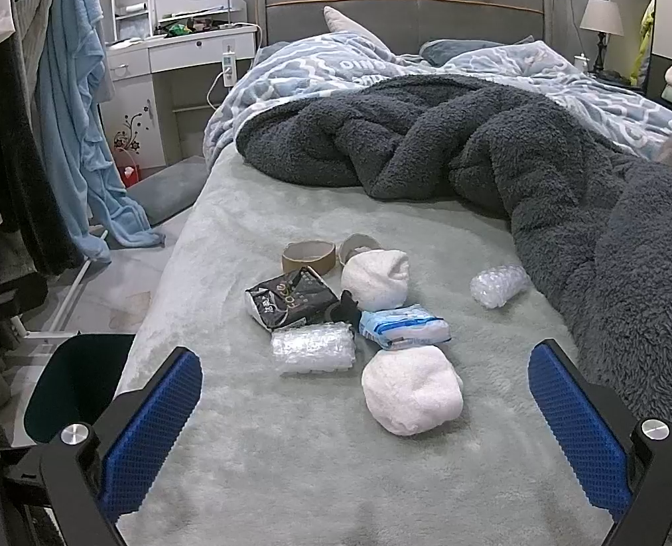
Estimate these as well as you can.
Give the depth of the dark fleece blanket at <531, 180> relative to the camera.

39.1 centimeters

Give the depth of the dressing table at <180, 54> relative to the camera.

147.1 centimeters

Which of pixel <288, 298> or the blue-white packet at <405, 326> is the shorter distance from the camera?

The blue-white packet at <405, 326>

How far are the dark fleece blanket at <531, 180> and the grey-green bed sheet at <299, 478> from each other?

36.1 centimeters

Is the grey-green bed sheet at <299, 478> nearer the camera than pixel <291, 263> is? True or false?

True

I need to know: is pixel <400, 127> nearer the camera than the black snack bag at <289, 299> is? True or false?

False

